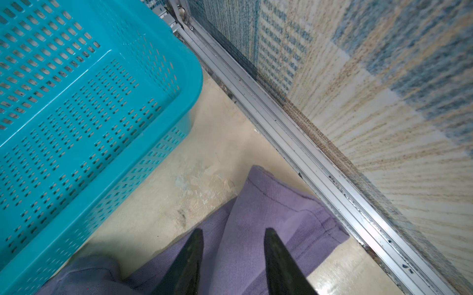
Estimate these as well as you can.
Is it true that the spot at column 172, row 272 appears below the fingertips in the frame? yes
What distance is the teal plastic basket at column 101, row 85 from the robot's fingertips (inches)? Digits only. 11.6
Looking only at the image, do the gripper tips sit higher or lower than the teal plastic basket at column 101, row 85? lower
